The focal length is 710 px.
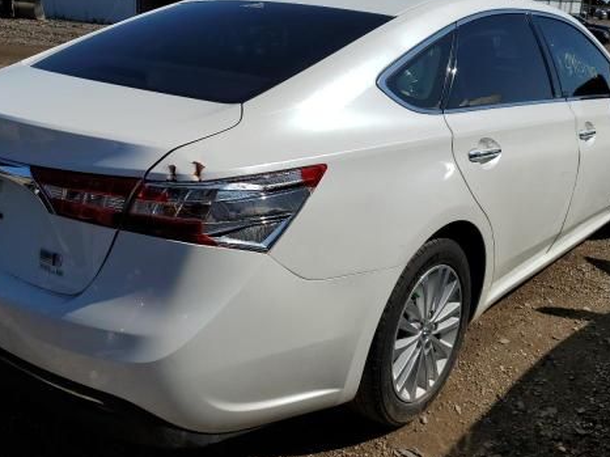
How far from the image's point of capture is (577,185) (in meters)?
3.69

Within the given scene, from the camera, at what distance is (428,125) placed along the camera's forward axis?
8.38 feet

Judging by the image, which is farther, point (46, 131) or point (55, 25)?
point (55, 25)

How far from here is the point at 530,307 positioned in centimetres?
402

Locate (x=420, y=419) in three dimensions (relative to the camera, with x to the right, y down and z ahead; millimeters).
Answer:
(473, 781, 2921)

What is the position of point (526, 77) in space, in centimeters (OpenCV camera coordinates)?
(106, -72, 338)

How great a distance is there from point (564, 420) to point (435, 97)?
1.43 metres

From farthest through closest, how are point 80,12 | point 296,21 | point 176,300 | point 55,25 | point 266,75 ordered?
point 80,12
point 55,25
point 296,21
point 266,75
point 176,300

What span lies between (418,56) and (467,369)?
1485 millimetres

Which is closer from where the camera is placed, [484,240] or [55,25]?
[484,240]

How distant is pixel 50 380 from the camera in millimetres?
2040

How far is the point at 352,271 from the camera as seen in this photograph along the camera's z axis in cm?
221

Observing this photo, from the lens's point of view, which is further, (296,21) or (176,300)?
(296,21)

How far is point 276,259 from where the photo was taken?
1.98 meters

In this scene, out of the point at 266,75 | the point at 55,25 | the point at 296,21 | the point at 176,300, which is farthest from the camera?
the point at 55,25

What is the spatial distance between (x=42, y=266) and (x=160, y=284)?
0.41 m

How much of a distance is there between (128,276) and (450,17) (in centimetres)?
179

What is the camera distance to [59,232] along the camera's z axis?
1.99m

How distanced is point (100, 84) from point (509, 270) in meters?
1.99

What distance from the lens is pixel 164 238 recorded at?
1.87m

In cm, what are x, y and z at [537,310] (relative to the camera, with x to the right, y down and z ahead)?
(129, 46, 397)

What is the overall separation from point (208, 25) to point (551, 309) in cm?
244

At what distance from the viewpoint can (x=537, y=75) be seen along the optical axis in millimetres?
3462
